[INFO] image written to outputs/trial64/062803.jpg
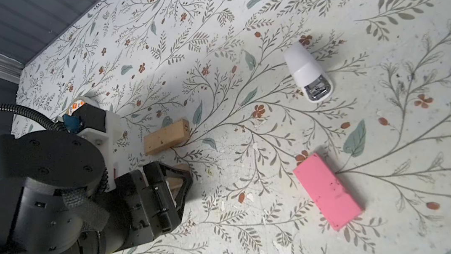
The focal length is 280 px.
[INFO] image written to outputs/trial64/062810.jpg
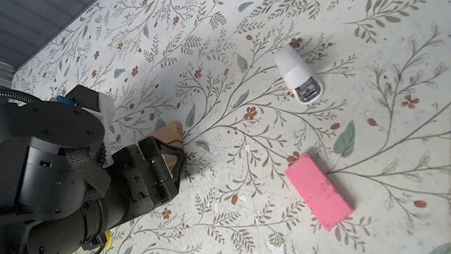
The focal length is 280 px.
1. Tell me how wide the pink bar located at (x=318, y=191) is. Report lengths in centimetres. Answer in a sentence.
It measures about 2.9 cm.
